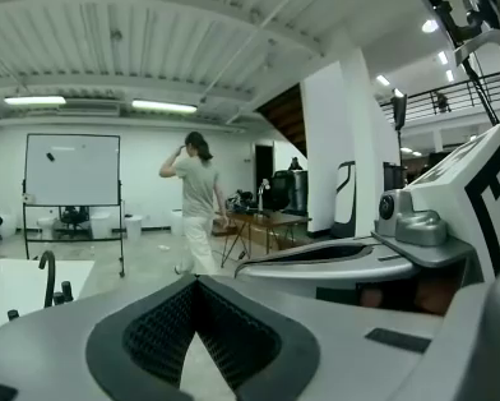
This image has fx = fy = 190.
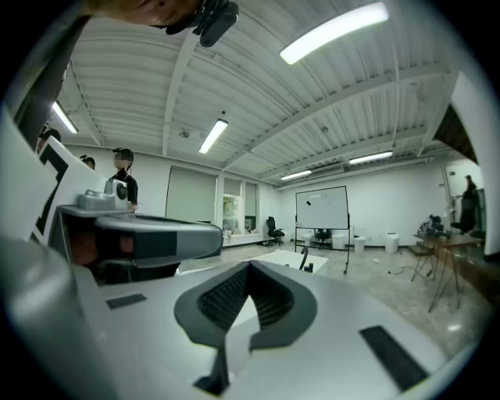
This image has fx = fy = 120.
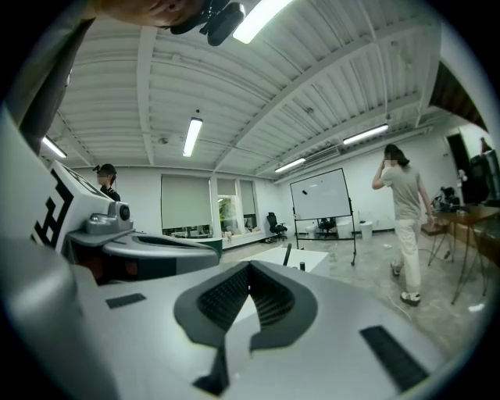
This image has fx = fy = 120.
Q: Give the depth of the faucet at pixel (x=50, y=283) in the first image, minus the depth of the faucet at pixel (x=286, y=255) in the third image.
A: -0.9 feet.
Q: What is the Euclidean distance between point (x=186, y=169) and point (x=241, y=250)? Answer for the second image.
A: 10.4 feet.
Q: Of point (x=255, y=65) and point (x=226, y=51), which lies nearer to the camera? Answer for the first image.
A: Point (x=226, y=51).
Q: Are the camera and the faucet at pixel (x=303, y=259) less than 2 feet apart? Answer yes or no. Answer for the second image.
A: No.
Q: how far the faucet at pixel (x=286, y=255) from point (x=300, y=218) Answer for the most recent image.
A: 7.0 feet.
